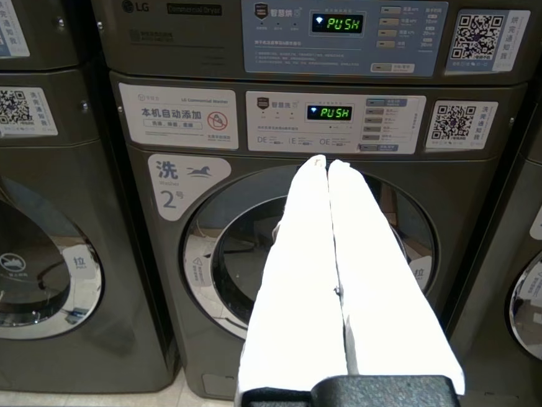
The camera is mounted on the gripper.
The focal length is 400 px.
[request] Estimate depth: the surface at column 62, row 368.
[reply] 115.1 cm
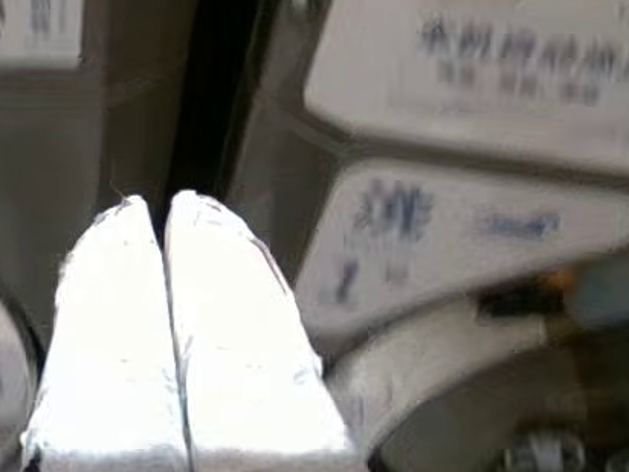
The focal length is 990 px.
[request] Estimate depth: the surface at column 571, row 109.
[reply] 45.8 cm
